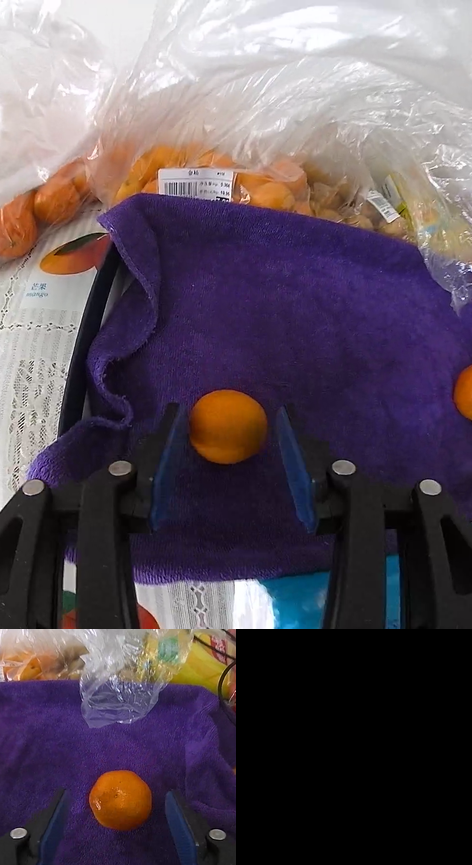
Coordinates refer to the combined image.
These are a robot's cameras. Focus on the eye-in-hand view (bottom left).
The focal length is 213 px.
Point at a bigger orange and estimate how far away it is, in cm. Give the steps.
Position in the image: (121, 800)
Edge pixels: (88, 800), (152, 800)
Size in the image = 152 - 88 = 64 px
Actual size: about 4.2 cm
Distance from the camera = focal length * actual size / size in the image = 213 * 4.2 / 64 = 14.0 cm
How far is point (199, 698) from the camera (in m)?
0.193
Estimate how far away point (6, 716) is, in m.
0.253
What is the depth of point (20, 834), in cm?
6.9
